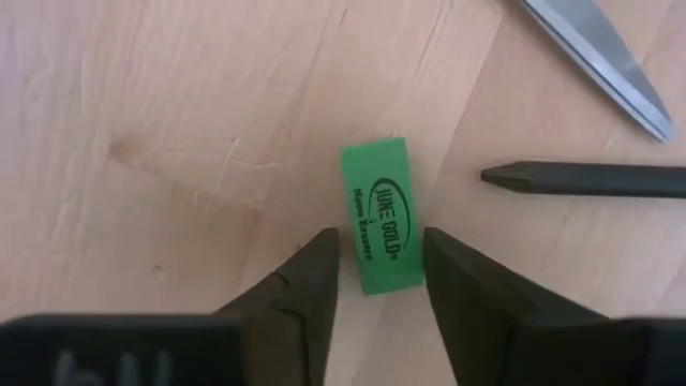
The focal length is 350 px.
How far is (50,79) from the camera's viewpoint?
93mm

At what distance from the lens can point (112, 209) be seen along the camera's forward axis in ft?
0.33

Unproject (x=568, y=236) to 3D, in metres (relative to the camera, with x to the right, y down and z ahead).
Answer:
(0.074, 0.015, 0.113)

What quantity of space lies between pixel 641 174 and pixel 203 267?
136mm

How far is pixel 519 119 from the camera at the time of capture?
0.342ft

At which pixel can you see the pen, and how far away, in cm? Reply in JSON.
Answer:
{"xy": [584, 178], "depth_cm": 10.2}

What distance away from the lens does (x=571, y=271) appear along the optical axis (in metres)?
0.12

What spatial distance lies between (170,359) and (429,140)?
8.7 cm

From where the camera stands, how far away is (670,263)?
0.12m

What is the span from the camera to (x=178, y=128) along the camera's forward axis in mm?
97

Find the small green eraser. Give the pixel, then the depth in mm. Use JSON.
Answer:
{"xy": [379, 228], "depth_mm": 100}

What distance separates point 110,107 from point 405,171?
84 millimetres

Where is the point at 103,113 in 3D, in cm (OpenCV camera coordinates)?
(-6.6, -2.2, 9.5)

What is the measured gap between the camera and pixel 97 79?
0.09 meters

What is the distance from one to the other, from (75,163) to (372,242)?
87 millimetres

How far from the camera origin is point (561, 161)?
0.353ft

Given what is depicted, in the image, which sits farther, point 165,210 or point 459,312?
point 165,210

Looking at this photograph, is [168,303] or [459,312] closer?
[459,312]
